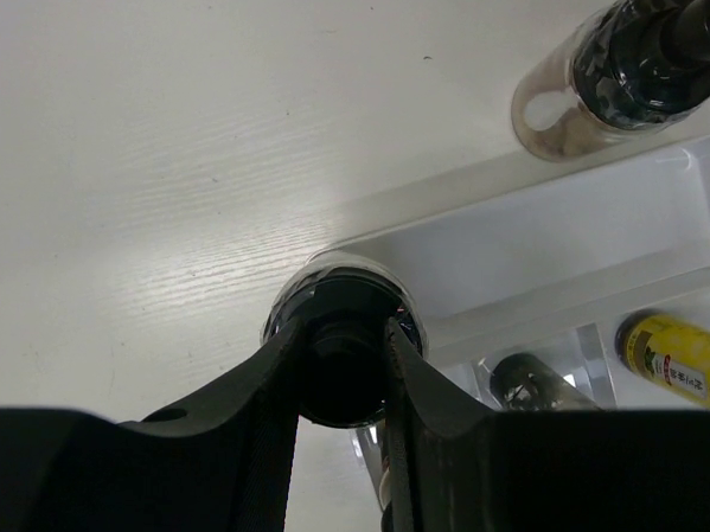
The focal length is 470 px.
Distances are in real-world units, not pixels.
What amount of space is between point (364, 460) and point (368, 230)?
0.16 meters

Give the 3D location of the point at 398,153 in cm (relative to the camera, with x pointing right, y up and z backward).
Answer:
(2.9, 7.3, -30.3)

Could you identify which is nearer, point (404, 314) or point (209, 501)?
point (209, 501)

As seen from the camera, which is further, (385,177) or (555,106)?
(385,177)

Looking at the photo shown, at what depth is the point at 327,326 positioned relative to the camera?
0.492 ft

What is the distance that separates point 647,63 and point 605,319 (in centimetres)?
17.4

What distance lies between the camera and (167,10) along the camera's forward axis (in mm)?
298

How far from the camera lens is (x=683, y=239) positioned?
0.30 m

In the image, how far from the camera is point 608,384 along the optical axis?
1.020ft

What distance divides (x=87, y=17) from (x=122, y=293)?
0.18 metres

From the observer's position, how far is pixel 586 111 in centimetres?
21.7

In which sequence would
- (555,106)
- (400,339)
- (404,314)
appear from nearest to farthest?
1. (400,339)
2. (404,314)
3. (555,106)

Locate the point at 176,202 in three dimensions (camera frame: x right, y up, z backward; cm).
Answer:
(-11.8, 4.2, -30.9)

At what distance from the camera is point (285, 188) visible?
0.31 meters

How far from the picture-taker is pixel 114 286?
1.032ft

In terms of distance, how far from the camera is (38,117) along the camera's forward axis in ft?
1.00

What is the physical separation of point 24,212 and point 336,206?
20.9cm

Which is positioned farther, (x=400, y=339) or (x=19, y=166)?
(x=19, y=166)

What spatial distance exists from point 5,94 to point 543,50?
35.0 centimetres

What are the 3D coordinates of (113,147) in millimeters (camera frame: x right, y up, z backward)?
(-159, 78, -307)

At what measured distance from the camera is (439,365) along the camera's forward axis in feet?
1.02

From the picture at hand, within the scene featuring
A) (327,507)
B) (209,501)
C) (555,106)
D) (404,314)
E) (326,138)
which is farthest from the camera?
(327,507)

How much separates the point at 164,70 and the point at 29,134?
0.10 metres
